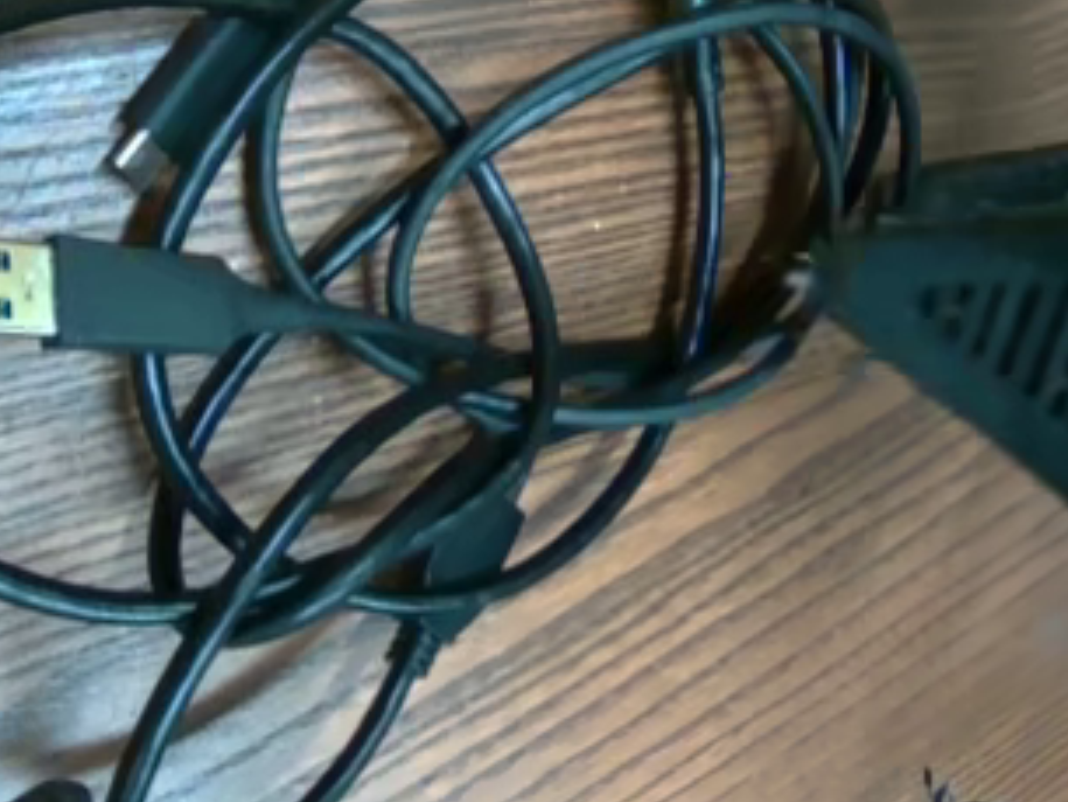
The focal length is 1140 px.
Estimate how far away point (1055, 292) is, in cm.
17.6
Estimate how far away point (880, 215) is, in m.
0.242
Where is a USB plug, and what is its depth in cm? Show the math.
Location: (26, 288)
Edge pixels: (202, 353), (212, 259)
Apparent size = √((212 − 202)² + (353 − 259)²) = 95 px
Real size ≈ 1.3 cm
Depth = focal length × real size ÷ apparent size = 1140 × 1.3 ÷ 95 = 15.6 cm
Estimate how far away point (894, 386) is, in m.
0.268
